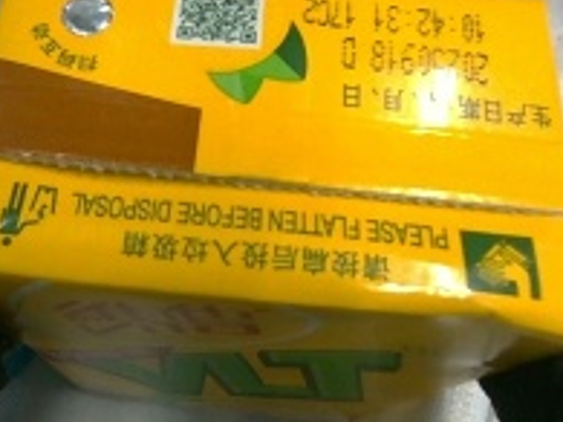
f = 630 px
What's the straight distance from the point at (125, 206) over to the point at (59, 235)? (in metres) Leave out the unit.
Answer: 0.008
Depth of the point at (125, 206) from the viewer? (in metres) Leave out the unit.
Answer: 0.066
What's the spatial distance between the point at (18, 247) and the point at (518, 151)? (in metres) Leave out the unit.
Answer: 0.056
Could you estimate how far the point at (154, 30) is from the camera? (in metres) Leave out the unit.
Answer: 0.073
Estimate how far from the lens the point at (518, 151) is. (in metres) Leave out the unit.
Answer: 0.075
